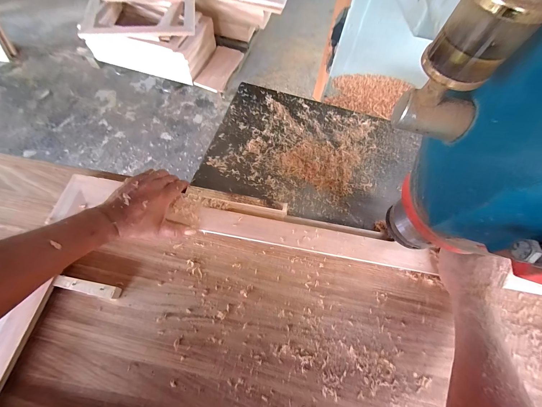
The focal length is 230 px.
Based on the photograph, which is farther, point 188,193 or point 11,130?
point 11,130

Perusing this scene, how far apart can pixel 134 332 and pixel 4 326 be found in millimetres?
175

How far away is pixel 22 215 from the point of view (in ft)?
1.323

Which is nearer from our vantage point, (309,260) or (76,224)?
(76,224)

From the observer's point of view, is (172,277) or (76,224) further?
(172,277)

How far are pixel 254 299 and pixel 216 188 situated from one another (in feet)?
0.753

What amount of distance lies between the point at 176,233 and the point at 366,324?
0.344 meters

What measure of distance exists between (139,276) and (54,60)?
2297 mm

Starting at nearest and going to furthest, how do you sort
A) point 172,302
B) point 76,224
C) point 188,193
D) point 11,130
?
1. point 76,224
2. point 172,302
3. point 188,193
4. point 11,130

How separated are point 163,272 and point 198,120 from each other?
147.9 cm

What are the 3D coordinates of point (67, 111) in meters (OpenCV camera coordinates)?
(-1.460, -0.660, 1.638)

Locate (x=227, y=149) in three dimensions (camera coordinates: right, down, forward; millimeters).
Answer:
(-95, -118, 499)

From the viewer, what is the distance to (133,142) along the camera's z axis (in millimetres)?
1545

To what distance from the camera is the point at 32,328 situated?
0.336 meters

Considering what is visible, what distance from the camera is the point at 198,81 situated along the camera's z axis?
156.2cm

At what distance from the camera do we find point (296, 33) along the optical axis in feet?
6.522

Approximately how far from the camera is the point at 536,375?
349 millimetres

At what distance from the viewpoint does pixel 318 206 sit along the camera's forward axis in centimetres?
45.7

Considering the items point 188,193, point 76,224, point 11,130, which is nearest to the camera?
point 76,224

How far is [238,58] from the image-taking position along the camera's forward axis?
162.2cm

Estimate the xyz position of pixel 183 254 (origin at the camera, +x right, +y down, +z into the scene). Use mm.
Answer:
(-153, 89, 398)

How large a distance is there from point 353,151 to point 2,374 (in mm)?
679

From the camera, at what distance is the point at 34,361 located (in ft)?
1.104
